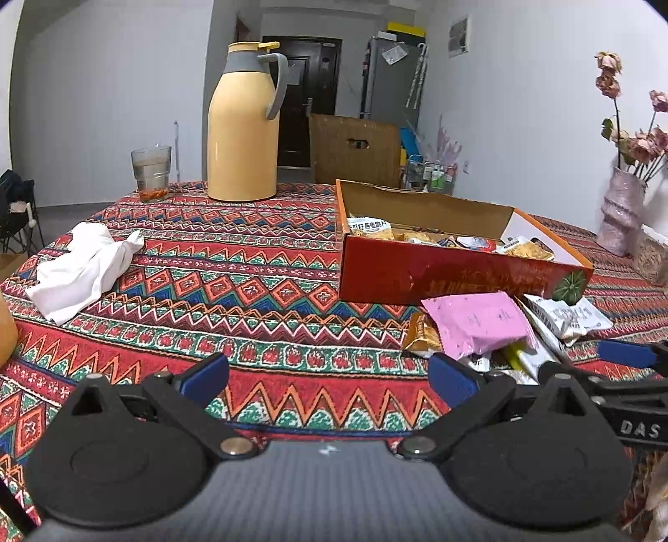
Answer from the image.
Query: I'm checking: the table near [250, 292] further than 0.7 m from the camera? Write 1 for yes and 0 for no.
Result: 0
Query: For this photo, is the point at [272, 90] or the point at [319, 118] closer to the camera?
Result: Closer: the point at [272, 90]
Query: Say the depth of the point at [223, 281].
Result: Depth: 0.312 m.
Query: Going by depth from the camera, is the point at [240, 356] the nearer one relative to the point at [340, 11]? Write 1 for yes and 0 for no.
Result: 1
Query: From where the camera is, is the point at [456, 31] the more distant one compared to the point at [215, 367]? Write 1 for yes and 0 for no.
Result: 1
